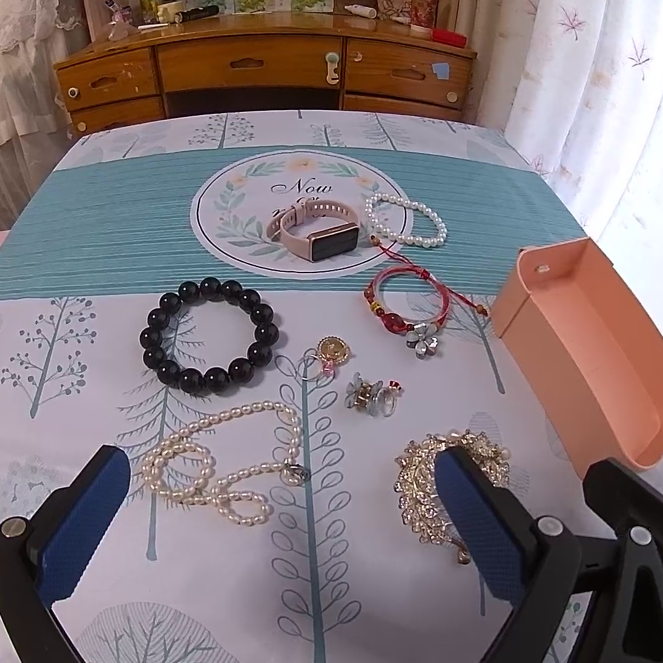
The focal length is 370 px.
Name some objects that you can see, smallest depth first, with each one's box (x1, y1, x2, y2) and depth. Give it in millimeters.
1. gold brooch: [394, 430, 510, 564], 171 mm
2. pearl necklace: [139, 401, 307, 526], 183 mm
3. black bead bracelet: [140, 277, 280, 395], 215 mm
4. red string bracelet: [363, 236, 488, 335], 235 mm
5. pink smartwatch: [267, 199, 360, 262], 268 mm
6. wooden desk: [55, 13, 476, 135], 762 mm

